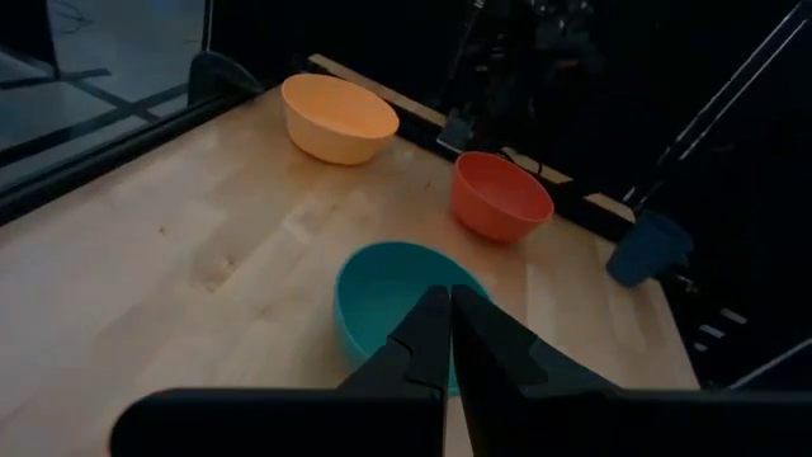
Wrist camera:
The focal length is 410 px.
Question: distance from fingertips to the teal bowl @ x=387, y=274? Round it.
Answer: approx 28 centimeters

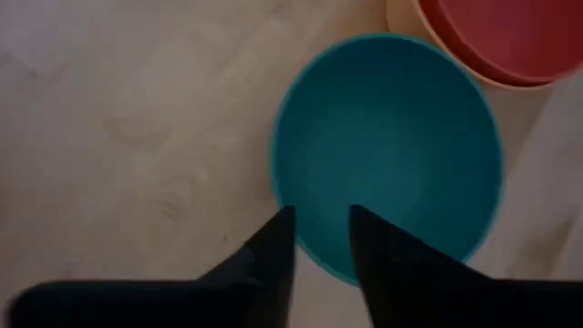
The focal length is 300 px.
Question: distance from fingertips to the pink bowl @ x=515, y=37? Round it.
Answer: approx 22 centimeters

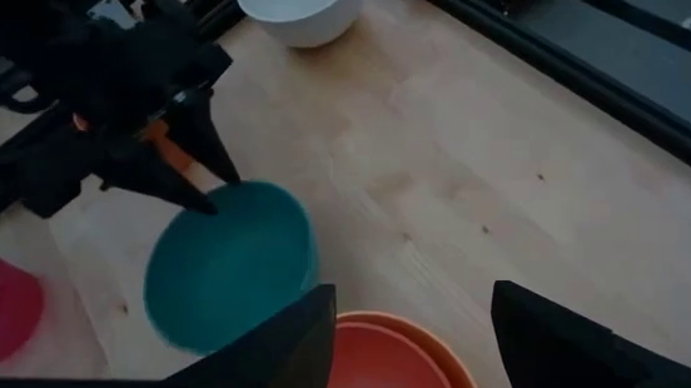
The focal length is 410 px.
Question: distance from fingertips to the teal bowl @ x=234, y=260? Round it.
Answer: approx 29 centimeters

